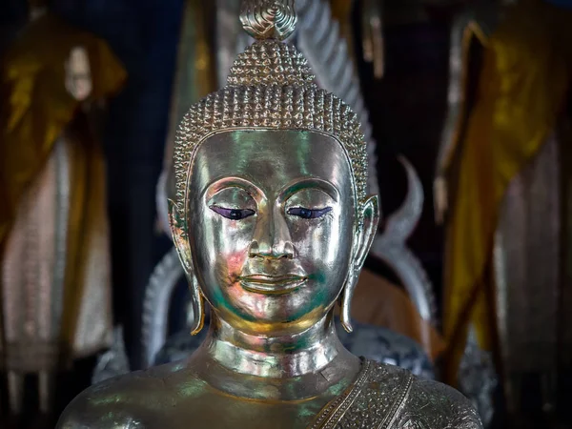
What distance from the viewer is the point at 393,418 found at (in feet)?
5.11

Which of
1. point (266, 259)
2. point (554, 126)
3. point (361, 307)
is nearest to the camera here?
point (266, 259)

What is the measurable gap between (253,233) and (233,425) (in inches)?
11.0

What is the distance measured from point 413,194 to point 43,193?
127 cm

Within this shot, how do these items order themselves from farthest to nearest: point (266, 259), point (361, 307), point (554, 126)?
point (554, 126), point (361, 307), point (266, 259)

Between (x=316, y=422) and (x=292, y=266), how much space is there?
0.23m

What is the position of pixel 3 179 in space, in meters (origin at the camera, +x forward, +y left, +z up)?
(3.50, 0.94, 0.12)

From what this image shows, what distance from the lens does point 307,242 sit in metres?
1.53

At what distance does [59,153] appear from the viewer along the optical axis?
357 cm

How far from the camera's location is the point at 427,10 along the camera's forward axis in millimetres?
3713

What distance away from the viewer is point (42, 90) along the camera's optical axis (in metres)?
3.48

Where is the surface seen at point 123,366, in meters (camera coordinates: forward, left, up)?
(2.68, 0.41, -0.39)

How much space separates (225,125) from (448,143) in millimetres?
2011

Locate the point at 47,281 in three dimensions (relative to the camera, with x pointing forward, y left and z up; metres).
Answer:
(3.55, 0.80, -0.23)

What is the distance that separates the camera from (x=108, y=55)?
11.8 feet

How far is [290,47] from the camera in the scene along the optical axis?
5.61ft

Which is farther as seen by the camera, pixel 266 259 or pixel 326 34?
pixel 326 34

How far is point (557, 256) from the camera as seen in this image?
345 cm

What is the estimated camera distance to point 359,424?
1541 mm

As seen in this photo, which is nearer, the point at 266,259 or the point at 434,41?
the point at 266,259

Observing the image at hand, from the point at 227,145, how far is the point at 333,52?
59.9 inches

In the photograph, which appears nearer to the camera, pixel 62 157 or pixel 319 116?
pixel 319 116

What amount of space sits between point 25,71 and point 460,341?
5.54 ft
